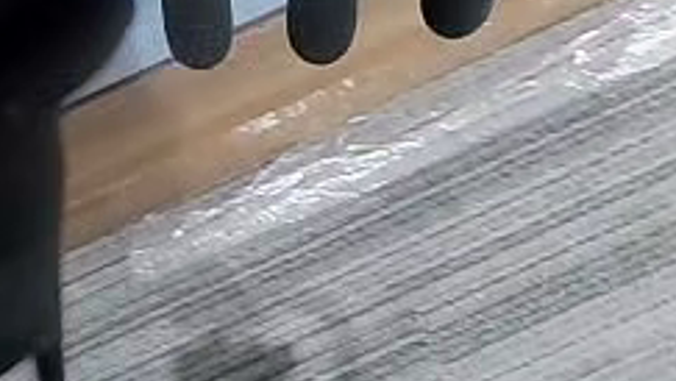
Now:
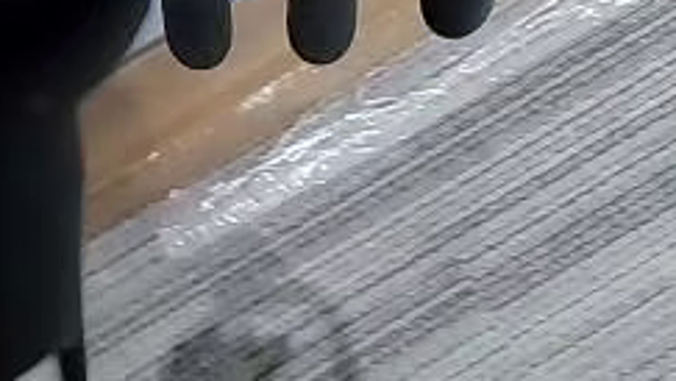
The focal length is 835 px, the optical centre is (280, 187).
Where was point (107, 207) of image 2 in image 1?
[83, 223]
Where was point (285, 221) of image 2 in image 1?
[252, 255]
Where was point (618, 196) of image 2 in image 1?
[578, 265]
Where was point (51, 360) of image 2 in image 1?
on the gripper
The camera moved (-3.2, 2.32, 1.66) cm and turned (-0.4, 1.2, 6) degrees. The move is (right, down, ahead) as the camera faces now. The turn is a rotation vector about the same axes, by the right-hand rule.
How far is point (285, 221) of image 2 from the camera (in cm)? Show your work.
Same point in image 1: (252, 255)
Lens distortion: small
With the camera's turn undone = (252, 255) rotated by (0.4, -1.2, -6) degrees = (241, 253)
Parallax in x = 241 − 285 = -44 px
Pixels from centre = 241 − 280 = -39 px
Depth = (focal length × move right − pixels from centre × move ahead) / parallax = (835 × (-3.2) − (-39) × 1.66) / (-44) = (-2672 − (-64.74)) / (-44) = -2607.26 / (-44) = 59.3 cm
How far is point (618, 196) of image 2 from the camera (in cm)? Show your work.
Same point in image 1: (578, 265)
Lens distortion: small
With the camera's turn undone = (578, 265) rotated by (0.4, -1.2, -6) degrees = (564, 228)
Parallax in x = 564 − 618 = -54 px
Pixels from centre = 564 − 280 = 284 px
Depth = (focal length × move right − pixels from centre × move ahead) / parallax = (835 × (-3.2) − 284 × 1.66) / (-54) = (-2672 − 471.44) / (-54) = -3143.44 / (-54) = 58.2 cm
